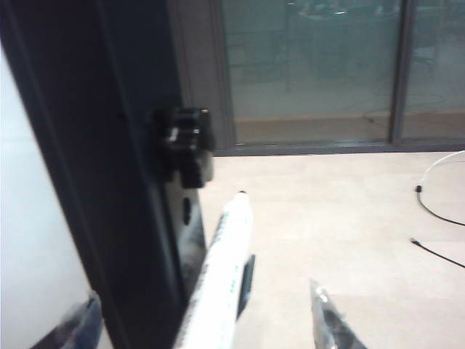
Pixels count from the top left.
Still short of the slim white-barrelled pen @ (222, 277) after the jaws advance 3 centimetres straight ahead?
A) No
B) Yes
A
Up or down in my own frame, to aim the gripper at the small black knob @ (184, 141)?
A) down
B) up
B
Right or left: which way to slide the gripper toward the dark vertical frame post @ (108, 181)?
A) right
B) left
B
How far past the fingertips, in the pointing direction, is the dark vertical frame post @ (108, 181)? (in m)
0.005 metres
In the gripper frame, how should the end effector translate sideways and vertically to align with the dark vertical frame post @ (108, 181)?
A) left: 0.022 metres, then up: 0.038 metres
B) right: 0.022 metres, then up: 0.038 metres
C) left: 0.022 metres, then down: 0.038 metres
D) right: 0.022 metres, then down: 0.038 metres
A
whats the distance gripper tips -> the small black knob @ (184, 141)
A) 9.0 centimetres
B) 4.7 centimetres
B
